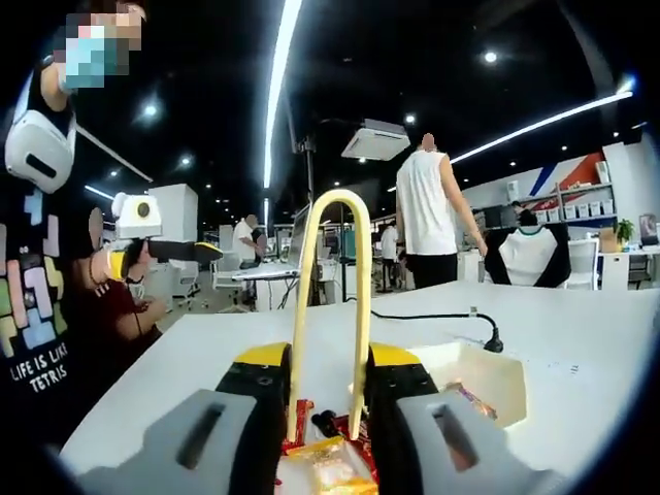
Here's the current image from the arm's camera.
Depth estimate for the spot at (432, 196), please.
a) 199.0 centimetres
b) 108.5 centimetres
c) 59.1 centimetres
b) 108.5 centimetres
Looking at this photo, would you say the spot at (242, 406) is nearer to the camera than the spot at (227, 288)?
a) No
b) Yes
b) Yes
If I'm looking through this camera, how far away is the spot at (336, 389)?
a) 35.9 centimetres
b) 24.0 centimetres
b) 24.0 centimetres
Is it the spot at (266, 377) or the spot at (461, 258) that's closer to the camera?
a) the spot at (461, 258)
b) the spot at (266, 377)
b) the spot at (266, 377)
the spot at (207, 165) further than 900 centimetres from cam
a) Yes
b) No
b) No
